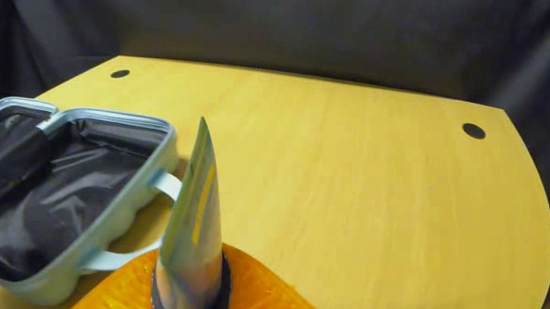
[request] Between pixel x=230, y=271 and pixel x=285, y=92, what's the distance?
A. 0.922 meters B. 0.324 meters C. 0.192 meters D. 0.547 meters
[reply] D
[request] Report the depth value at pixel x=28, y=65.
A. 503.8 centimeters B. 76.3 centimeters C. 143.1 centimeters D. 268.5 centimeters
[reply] B
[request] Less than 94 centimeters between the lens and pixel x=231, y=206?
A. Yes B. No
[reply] A
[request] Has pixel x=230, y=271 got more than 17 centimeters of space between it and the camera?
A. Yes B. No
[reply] B
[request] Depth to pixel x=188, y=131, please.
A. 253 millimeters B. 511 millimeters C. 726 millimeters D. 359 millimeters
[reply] B
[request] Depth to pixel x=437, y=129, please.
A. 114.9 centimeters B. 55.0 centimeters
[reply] B
